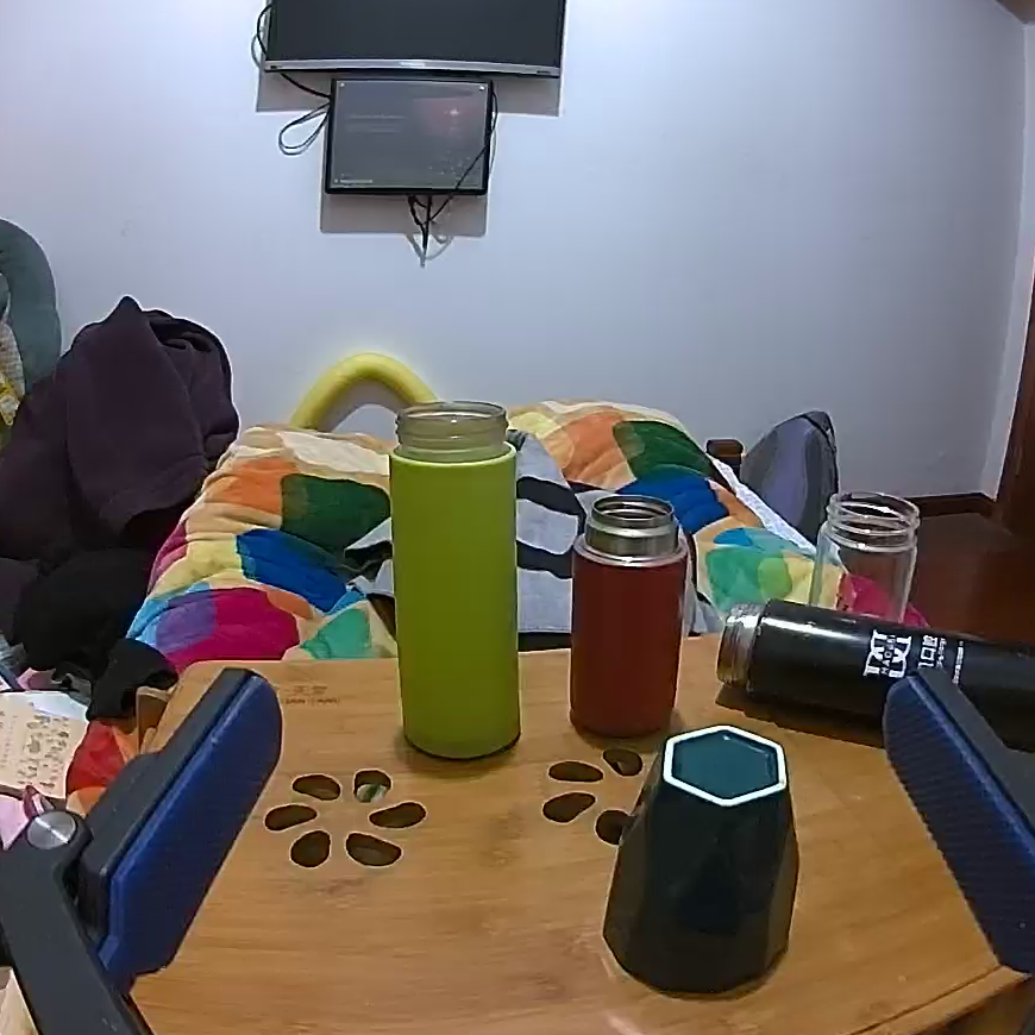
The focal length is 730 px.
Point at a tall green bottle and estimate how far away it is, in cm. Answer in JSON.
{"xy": [455, 463], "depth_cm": 32.8}
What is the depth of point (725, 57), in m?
1.79
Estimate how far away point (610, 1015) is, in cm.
21.0
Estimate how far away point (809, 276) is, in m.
2.07
